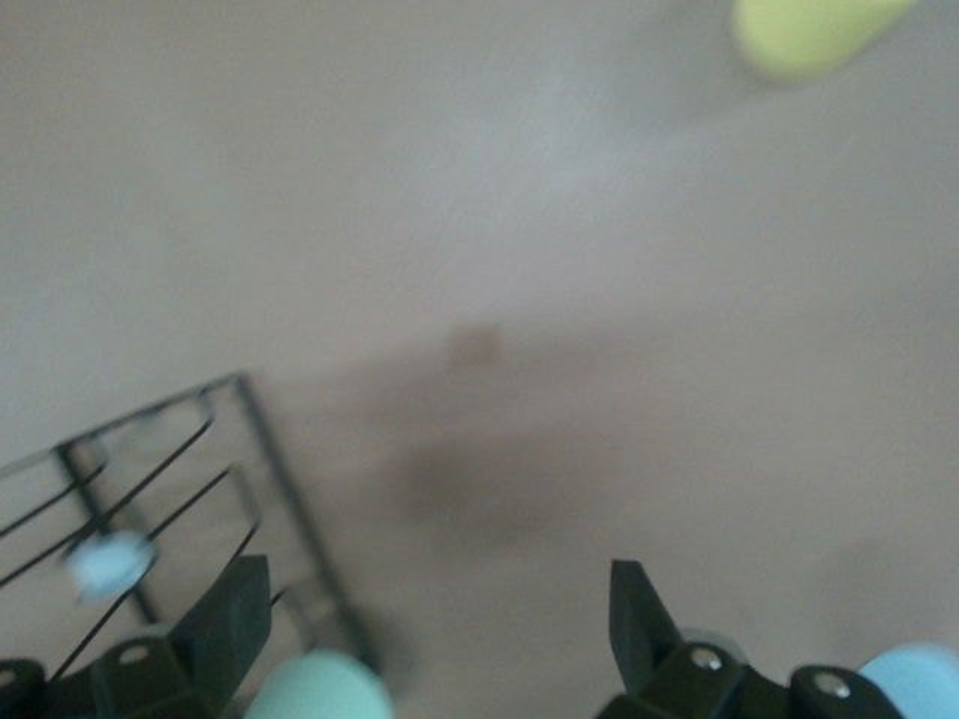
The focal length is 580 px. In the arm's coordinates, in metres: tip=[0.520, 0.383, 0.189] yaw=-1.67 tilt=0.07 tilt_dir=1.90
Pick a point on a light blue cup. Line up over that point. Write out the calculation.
Light blue cup: pixel (914, 682)
Where the gripper would land: (483, 413)
Error right in the image ≈ 0.260 m
Error up in the image ≈ -0.163 m
Image right, in the arm's axes = (cos(yaw), sin(yaw)) = (cos(-1.67), sin(-1.67)) = (-0.099, -0.995)
Image up, in the arm's axes = (-sin(yaw), cos(yaw)) = (0.995, -0.099)
Move = error right * image right + error up * image up = 0.260 * (-0.099, -0.995) + (-0.163) * (0.995, -0.099) = (-0.188, -0.243) m
Target = tip + move = (0.520, 0.383) + (-0.188, -0.243) = (0.332, 0.140) m
Distance to move = sqrt((-0.188)^2 + (-0.243)^2) = 0.307 m
Lined up to begin with (within 0.02 m)? 0.307 >= 0.02, so no
